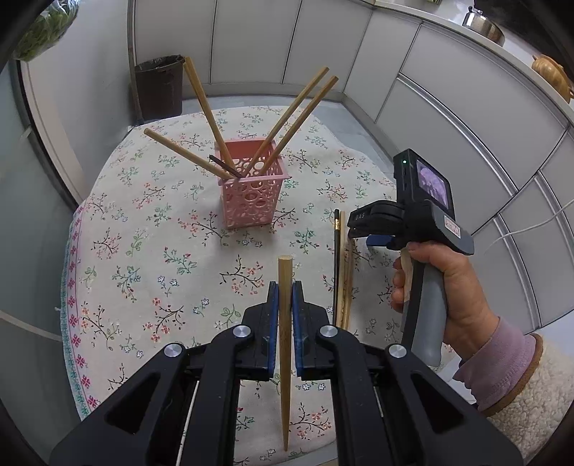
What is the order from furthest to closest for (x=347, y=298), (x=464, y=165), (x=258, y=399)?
(x=464, y=165), (x=347, y=298), (x=258, y=399)

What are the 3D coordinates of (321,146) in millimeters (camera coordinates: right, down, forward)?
(72, -181, 427)

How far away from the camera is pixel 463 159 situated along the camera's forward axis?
1.852 feet

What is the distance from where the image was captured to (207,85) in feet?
3.07

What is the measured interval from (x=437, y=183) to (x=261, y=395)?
1.041 ft

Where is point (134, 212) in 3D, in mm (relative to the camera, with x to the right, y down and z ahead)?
(-237, -34, 285)

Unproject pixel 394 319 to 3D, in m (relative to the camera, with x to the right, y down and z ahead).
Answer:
(0.154, 0.122, 0.273)

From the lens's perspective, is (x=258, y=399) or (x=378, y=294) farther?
(x=378, y=294)

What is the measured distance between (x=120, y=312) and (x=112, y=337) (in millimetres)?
37

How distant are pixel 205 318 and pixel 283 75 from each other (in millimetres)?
1253

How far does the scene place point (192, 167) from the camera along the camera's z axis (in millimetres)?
343

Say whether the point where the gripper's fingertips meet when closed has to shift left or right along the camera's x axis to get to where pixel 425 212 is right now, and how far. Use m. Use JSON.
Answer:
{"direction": "right", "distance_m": 0.118}

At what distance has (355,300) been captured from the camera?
0.28 meters

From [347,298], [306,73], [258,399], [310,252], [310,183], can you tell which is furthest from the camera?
[306,73]

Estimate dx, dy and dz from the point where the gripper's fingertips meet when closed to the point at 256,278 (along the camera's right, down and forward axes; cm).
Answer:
(-3.8, 2.0, 14.2)

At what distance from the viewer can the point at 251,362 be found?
6.7cm

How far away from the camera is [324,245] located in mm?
316

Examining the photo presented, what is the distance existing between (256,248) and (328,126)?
961 mm

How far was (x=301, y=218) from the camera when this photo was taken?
335 millimetres

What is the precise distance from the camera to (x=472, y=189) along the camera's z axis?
0.55 meters

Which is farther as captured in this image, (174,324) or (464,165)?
(464,165)

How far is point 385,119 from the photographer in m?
0.91

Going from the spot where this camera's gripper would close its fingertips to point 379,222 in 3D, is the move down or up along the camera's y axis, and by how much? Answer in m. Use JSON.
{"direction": "up", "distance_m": 0.047}

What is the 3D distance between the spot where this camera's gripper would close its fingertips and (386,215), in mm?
129

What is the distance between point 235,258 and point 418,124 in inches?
35.74

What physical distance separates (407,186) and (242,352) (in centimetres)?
21.2

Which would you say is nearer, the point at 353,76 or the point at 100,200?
the point at 100,200
